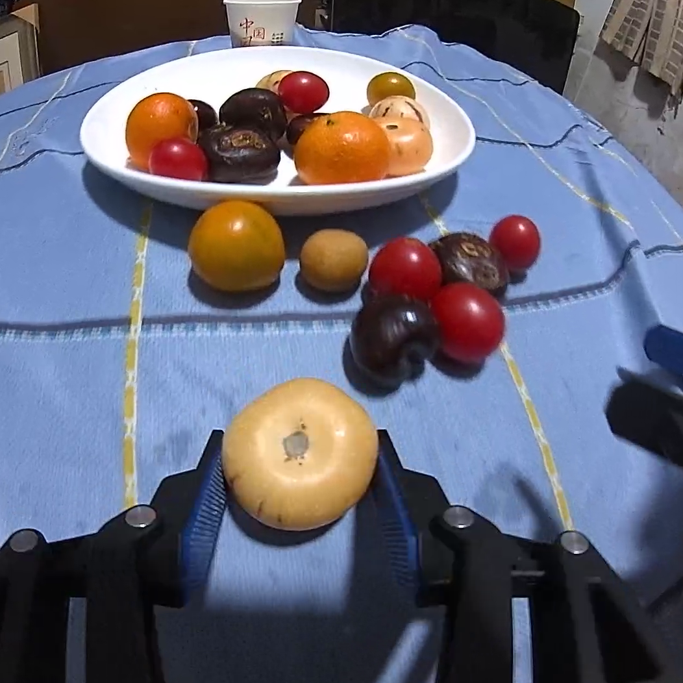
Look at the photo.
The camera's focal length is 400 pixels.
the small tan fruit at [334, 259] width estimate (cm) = 2.8
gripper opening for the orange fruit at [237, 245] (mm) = 37
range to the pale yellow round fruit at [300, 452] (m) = 0.097
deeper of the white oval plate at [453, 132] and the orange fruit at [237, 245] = white oval plate
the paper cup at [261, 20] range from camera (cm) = 26.8
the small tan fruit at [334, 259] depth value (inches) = 6.0
